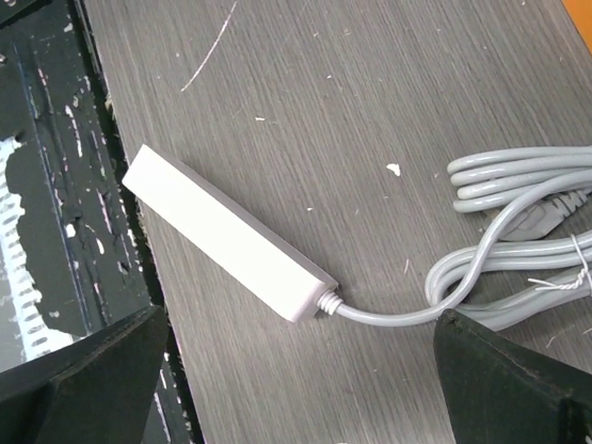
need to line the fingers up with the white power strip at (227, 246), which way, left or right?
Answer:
Easy: left.
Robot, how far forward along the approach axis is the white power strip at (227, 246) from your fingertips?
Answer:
Roughly 10.7 centimeters ahead of the tips.
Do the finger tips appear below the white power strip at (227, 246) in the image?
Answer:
Yes.
